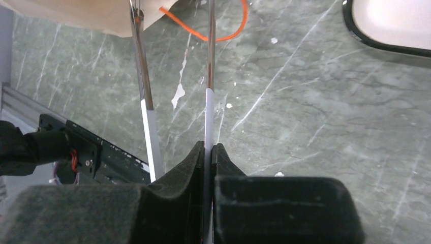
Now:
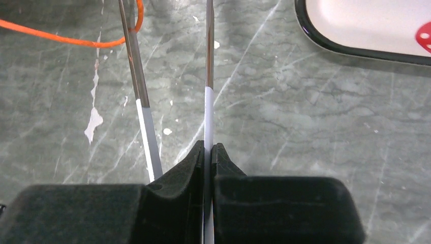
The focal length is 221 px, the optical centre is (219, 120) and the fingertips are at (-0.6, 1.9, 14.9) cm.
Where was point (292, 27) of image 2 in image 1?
[341, 27]
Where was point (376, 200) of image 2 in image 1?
[407, 188]
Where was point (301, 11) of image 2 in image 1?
[346, 15]
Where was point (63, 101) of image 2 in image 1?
[160, 78]
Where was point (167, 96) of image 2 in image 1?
[232, 79]
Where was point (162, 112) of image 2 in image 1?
[227, 90]
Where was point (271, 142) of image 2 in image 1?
[310, 123]
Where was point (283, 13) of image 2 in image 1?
[334, 16]
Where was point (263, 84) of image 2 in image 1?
[310, 73]
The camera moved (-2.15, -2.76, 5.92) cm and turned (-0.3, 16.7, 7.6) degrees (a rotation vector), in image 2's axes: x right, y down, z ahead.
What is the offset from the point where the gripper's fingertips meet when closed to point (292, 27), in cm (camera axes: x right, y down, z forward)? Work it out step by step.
Match in image 1: (341, 27)
Lens distortion: small
Without the rotation = (341, 27) rotated by (0.3, -16.7, -7.6) degrees = (255, 25)
Disparity in x = 255 - 292 = -37 px
Pixels from centre = 255 - 219 = 36 px
Depth = (focal length * move right - pixels from centre * move ahead) / disparity = (221 * (-2.15) - 36 * 5.92) / (-37) = (-475.15 - 213.12) / (-37) = -688.27 / (-37) = 18.6 cm
Right of the camera = (x - centre x) * depth / focal length = (292 - 219) * 18.6 / 221 = 6.1 cm
Down from the camera = (y - centre y) * depth / focal length = (27 - 120) * 18.6 / 221 = -7.8 cm
From the fingertips = (right, down, depth) - fingertips = (6.1, -7.8, 18.6) - (-0.6, 1.9, 14.9) = (6.7, -9.7, 3.7) cm
If I closed now, would that point be between the fingertips? no
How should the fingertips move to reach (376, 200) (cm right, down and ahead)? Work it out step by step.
Match in image 1: (407, 188)
Lens distortion: small
Without the rotation = (407, 188) rotated by (0.3, -16.7, -7.6) degrees = (321, 158)
Disparity in x = 321 - 376 = -55 px
Pixels from centre = 321 - 219 = 102 px
Depth = (focal length * move right - pixels from centre * move ahead) / disparity = (221 * (-2.15) - 102 * 5.92) / (-55) = (-475.15 - 603.84) / (-55) = -1078.99 / (-55) = 19.6 cm
Right of the camera: about 14.1 cm
Down from the camera: about 7.1 cm
From the fingertips = (right, down, depth) - fingertips = (14.1, 7.1, 19.6) - (-0.6, 1.9, 14.9) = (14.7, 5.2, 4.7) cm
If I closed now, would that point be between the fingertips? no
